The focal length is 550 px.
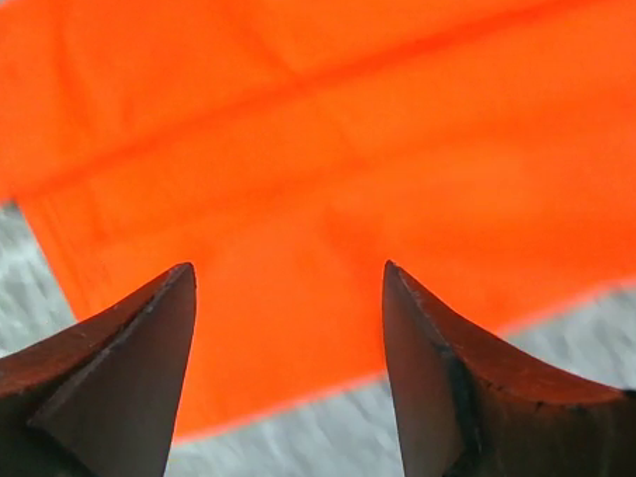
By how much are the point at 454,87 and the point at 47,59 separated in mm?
196

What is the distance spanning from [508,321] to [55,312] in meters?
0.24

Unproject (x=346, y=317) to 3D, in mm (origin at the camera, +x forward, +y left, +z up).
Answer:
(289, -14, -41)

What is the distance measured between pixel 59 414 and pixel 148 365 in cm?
3.8

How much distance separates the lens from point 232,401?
0.994 ft

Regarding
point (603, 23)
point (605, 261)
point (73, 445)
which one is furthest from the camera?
point (605, 261)

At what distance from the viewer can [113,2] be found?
253mm

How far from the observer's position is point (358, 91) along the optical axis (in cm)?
25.9

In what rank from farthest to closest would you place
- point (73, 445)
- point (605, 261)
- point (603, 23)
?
point (605, 261) > point (603, 23) > point (73, 445)

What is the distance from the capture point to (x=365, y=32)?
252 millimetres

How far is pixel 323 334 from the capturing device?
0.29m

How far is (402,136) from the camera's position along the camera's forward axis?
0.26 meters

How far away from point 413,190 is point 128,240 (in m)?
0.15

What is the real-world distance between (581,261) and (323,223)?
0.13 m

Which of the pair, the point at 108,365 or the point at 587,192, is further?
the point at 587,192

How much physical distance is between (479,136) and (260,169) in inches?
4.19

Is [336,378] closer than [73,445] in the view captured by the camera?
No

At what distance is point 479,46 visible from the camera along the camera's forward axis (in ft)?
0.82

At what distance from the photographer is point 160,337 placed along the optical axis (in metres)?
0.12

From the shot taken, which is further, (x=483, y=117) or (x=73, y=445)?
(x=483, y=117)

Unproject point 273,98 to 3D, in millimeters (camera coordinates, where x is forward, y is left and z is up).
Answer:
(261, 22, 67)

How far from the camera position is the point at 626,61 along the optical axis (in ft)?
0.82

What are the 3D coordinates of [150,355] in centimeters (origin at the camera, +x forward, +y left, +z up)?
(10.8, 3.3, -2.3)
